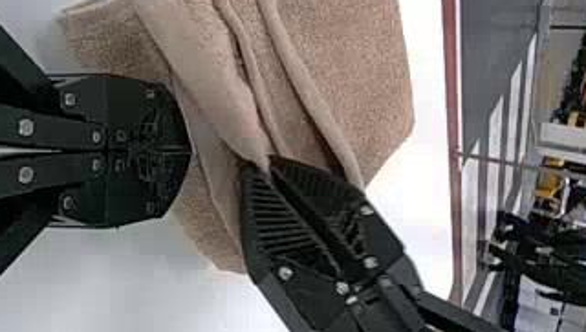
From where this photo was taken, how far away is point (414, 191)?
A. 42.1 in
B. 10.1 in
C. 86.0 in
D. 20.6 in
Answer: D
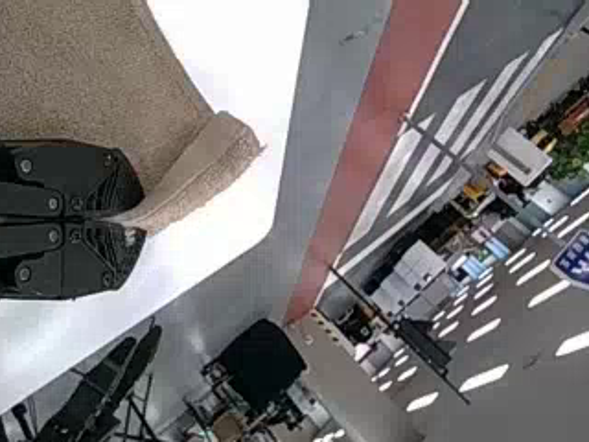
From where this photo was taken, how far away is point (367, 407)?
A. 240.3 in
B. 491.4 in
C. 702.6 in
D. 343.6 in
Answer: A
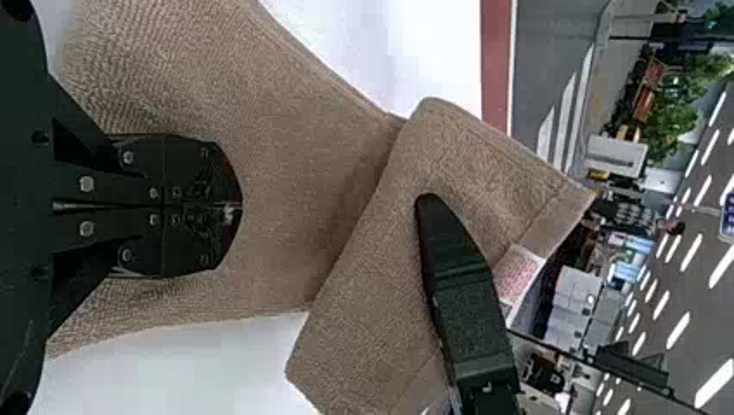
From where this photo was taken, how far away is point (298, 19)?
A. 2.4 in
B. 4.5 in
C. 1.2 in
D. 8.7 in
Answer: D
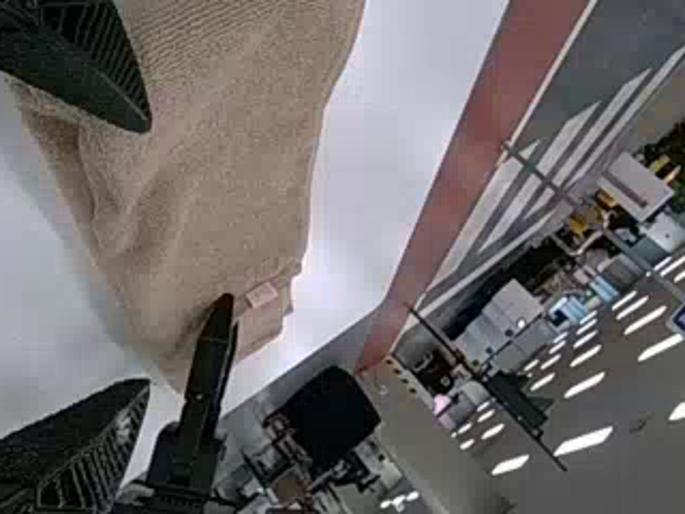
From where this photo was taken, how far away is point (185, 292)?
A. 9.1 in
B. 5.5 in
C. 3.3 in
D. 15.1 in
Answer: D
